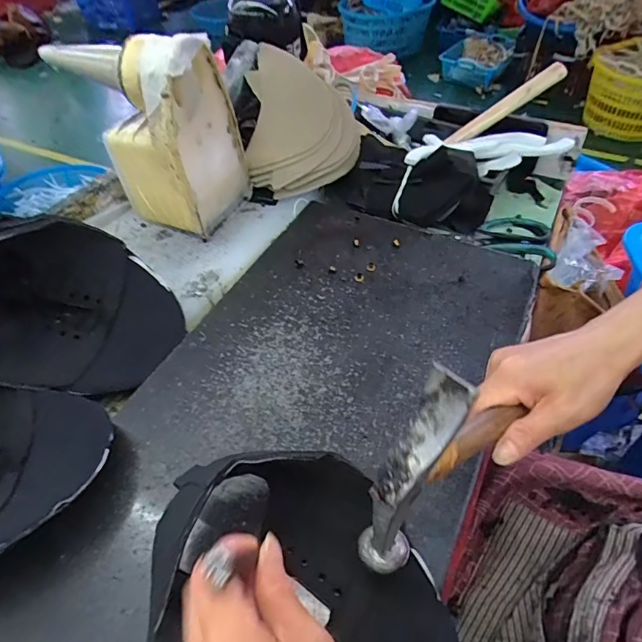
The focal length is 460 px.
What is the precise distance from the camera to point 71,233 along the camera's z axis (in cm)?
46.0

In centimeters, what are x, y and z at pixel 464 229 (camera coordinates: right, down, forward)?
(18.7, -11.9, 60.1)

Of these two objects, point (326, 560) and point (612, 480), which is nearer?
point (326, 560)

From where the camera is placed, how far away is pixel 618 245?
0.810m

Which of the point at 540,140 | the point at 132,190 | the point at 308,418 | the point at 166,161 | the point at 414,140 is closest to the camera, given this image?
the point at 308,418

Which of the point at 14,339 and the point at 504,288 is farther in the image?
the point at 504,288

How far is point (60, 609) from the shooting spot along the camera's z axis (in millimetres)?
316

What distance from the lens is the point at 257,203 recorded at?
628mm

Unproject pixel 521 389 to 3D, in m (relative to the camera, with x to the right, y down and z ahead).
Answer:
(0.125, 0.043, 0.288)

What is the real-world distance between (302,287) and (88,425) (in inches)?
9.90

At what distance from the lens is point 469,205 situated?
584mm

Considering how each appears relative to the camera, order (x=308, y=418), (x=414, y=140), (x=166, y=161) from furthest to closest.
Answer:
(x=414, y=140) > (x=166, y=161) > (x=308, y=418)

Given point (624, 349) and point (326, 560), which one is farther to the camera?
point (326, 560)

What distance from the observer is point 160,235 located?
590 millimetres

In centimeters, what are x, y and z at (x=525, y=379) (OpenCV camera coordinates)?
(12.9, 3.7, 29.1)

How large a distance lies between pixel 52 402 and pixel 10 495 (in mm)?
85

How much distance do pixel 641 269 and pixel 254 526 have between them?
0.722 m

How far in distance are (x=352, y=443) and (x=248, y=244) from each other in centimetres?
29.5

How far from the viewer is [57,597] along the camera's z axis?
32.1cm

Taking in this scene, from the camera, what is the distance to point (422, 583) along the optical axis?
305mm

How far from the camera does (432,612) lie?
29.5 cm

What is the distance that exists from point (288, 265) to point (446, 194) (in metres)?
0.226

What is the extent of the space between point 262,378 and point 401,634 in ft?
0.756
